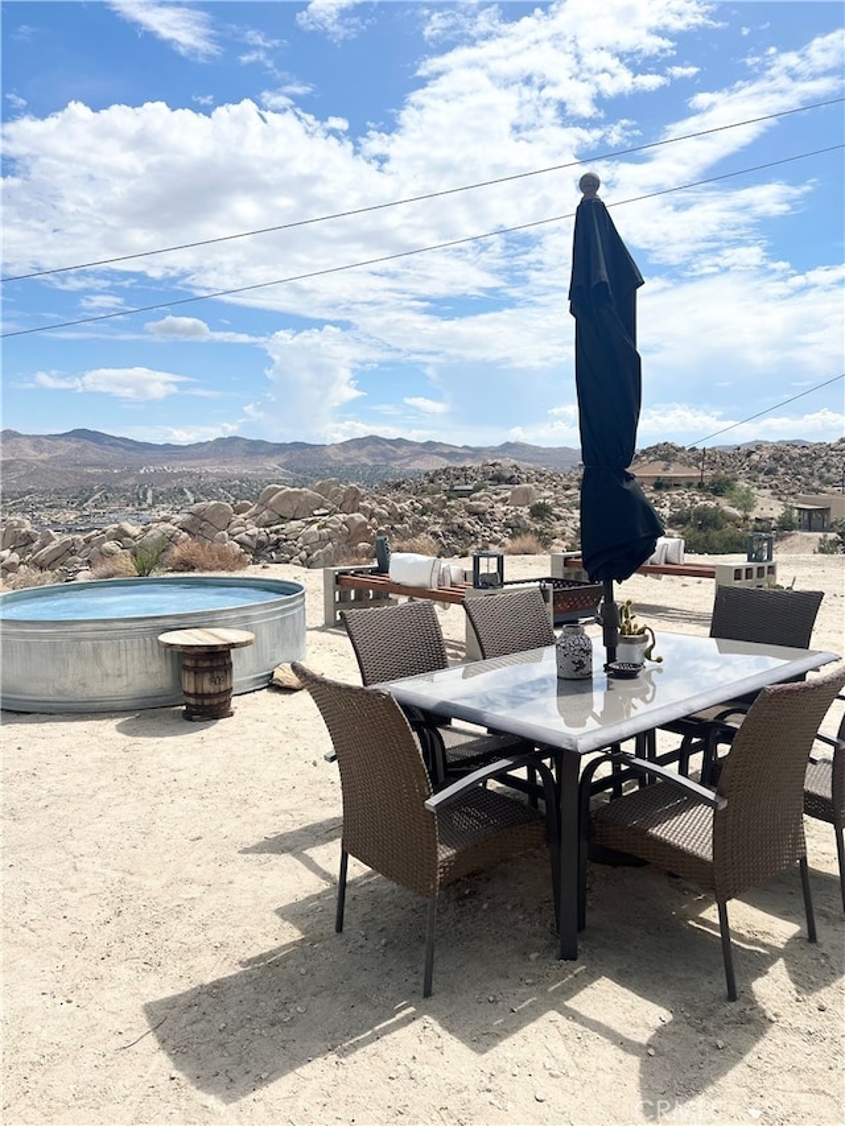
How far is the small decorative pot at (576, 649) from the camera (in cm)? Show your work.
Edge pixels: (574, 624), (574, 680)
Real size ≈ 22.6 cm
Size in the image = 680 - 624 = 56 px
Focal length ≈ 790 px
Distance = focal length × real size / size in the image = 790 × 22.6 / 56 = 318.8 cm
